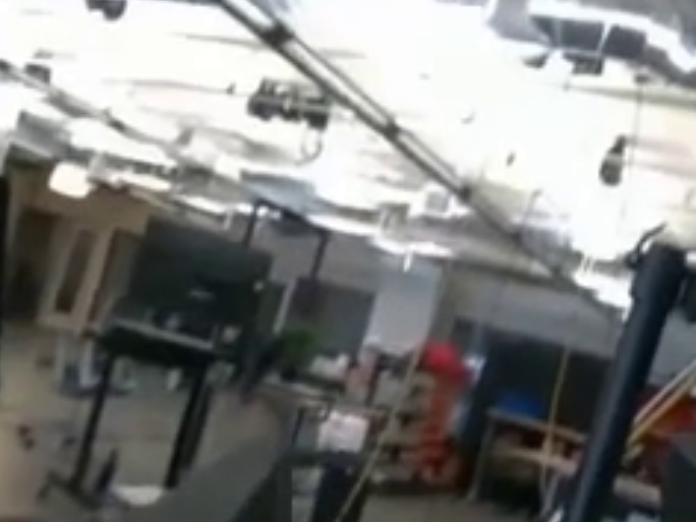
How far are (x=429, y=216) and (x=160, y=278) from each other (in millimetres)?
1555

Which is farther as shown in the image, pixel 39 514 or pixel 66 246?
pixel 66 246

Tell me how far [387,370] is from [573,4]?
1856mm

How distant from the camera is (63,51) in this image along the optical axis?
4.807m

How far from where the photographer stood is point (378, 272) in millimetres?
4641

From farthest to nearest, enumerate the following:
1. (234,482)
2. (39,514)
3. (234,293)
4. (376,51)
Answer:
1. (376,51)
2. (234,293)
3. (39,514)
4. (234,482)

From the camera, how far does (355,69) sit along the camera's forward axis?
4.728 metres

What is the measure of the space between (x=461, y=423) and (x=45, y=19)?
2.827m

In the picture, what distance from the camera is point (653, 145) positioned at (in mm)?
4632

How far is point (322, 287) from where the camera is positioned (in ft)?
15.204

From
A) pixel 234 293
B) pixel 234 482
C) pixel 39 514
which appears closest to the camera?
pixel 234 482

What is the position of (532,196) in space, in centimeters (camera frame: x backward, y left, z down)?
(-464.1, -90.3, -31.3)

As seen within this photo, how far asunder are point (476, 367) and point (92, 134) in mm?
2203

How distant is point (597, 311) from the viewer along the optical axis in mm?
4654

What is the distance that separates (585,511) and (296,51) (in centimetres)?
384.7

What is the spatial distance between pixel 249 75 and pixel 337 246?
960mm

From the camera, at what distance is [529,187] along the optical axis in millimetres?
4642

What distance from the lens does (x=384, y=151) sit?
4.718m

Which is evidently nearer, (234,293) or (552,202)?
(234,293)

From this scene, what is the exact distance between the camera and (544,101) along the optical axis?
4664 millimetres

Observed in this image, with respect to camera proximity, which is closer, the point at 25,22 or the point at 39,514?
the point at 39,514

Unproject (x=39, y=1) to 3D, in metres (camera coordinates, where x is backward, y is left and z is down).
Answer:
(-4.804, 1.498, -1.264)

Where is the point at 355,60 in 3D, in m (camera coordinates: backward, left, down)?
(-4.730, -0.044, -0.975)
